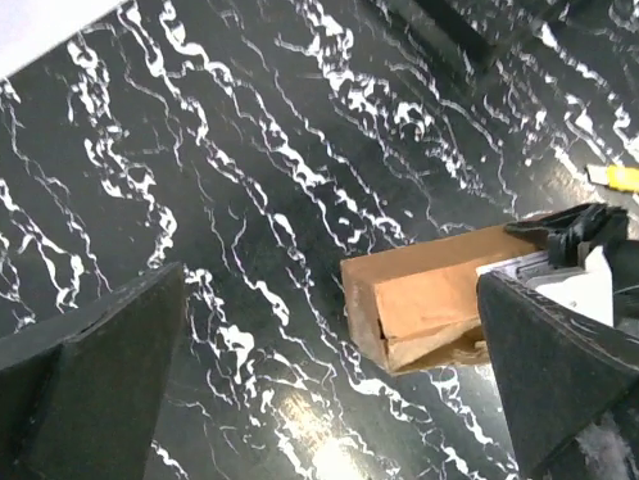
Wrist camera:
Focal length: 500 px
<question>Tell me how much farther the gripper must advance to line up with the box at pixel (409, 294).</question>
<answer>The box at pixel (409, 294): 10.5 cm.</answer>
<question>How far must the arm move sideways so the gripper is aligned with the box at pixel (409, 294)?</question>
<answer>Roughly 5.2 cm to the right for the box at pixel (409, 294).</answer>
